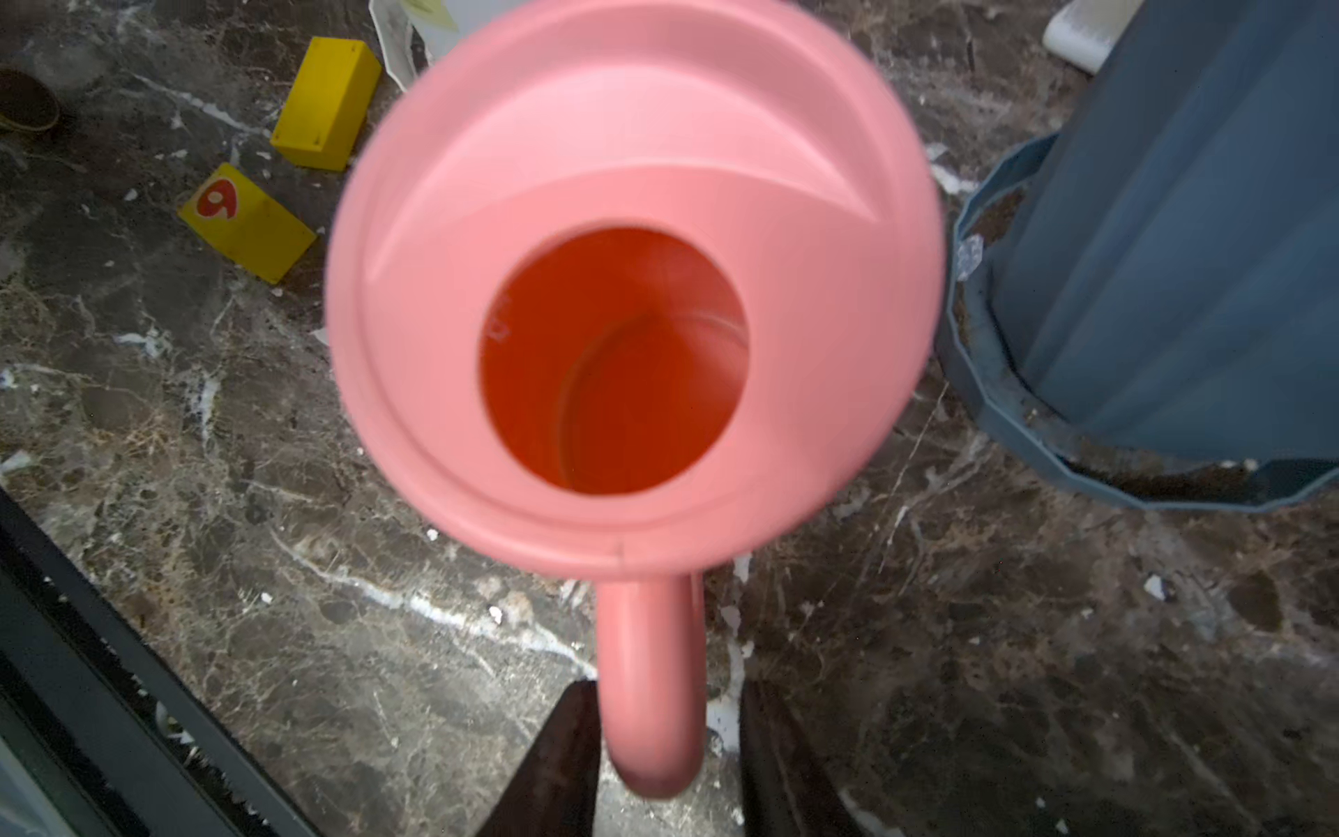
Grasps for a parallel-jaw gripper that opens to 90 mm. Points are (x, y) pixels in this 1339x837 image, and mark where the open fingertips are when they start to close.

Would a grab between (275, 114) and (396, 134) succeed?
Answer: Yes

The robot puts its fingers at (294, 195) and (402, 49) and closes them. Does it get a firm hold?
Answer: No

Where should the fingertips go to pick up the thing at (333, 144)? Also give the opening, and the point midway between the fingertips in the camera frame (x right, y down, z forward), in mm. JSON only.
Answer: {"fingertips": [[281, 81], [395, 153]], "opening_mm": 83, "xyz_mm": [-163, -146, 234]}

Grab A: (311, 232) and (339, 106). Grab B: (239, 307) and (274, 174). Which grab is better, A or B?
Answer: B

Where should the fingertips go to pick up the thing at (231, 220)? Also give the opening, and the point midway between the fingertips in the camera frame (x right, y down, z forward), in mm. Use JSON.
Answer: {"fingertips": [[240, 278], [306, 206]], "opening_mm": 43, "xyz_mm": [-180, -81, 217]}

